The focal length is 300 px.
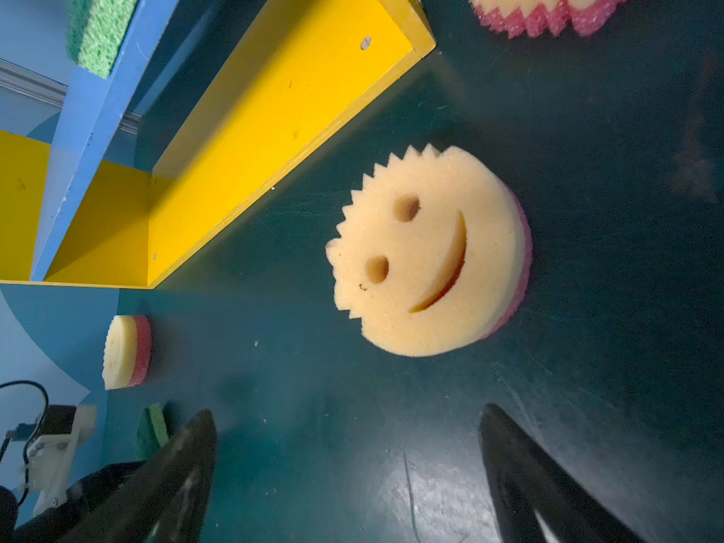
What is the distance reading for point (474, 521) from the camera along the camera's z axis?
16.8 cm

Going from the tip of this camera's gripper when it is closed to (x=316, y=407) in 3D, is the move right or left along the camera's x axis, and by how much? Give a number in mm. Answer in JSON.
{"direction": "left", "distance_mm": 27}

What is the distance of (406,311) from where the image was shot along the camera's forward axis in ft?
0.510

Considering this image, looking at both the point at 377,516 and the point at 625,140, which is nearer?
the point at 625,140

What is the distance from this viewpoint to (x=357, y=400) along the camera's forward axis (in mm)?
217

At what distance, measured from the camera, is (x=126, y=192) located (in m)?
0.471

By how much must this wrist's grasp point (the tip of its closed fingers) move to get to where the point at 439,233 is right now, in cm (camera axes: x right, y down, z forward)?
(4.4, -6.1, 5.0)

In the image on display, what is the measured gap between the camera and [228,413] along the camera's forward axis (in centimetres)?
31.2

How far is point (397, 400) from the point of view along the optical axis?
0.199 metres

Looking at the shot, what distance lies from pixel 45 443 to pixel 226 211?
27.2cm

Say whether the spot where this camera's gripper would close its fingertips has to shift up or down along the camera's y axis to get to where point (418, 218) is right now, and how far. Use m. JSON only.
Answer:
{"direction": "up", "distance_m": 0.069}

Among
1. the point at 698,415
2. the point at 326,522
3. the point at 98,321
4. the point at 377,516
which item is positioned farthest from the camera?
the point at 98,321

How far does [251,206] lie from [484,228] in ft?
0.848

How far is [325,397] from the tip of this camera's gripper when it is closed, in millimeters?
146

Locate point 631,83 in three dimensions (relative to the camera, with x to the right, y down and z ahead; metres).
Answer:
(0.121, -0.079, 0.139)

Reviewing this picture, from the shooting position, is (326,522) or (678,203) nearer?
(678,203)

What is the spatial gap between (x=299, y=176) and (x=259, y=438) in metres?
0.225

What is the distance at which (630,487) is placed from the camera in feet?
0.444

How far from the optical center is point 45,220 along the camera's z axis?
1.072ft

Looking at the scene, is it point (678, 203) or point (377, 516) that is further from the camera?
point (377, 516)

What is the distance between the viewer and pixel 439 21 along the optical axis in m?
0.199

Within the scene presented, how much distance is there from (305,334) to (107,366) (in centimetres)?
42.0

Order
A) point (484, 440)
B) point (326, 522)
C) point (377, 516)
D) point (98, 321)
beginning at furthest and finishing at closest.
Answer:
point (98, 321), point (326, 522), point (377, 516), point (484, 440)

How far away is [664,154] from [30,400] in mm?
877

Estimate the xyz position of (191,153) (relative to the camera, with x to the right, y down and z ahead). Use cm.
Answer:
(-24.3, -15.8, 40.6)

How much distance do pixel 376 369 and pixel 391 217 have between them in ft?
0.324

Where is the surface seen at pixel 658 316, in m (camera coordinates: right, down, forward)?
(0.118, 0.016, 0.132)
